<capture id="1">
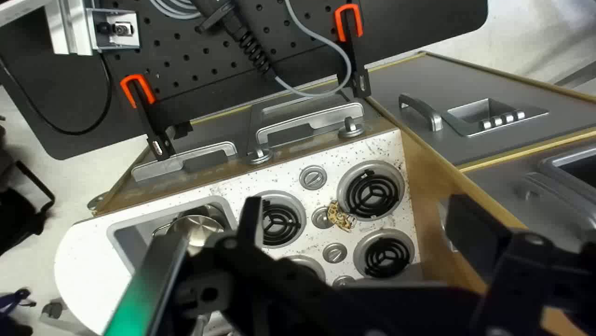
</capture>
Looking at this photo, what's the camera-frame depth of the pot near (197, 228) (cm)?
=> 69.7
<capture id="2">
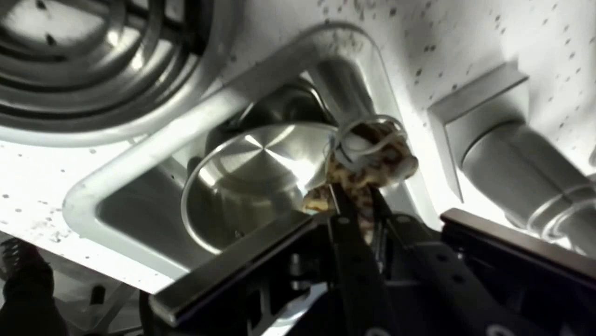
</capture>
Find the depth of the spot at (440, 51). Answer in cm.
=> 19.8
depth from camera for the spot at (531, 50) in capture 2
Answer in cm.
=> 22.7
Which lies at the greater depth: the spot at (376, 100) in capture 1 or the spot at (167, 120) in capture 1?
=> spot at (376, 100) in capture 1
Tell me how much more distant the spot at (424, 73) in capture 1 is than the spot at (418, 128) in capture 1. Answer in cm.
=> 24.4
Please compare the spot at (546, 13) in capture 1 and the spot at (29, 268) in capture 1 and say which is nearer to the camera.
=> spot at (546, 13) in capture 1
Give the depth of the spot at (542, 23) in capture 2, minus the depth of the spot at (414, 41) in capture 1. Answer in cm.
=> -20.7
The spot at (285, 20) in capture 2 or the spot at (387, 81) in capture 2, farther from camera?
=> spot at (387, 81) in capture 2
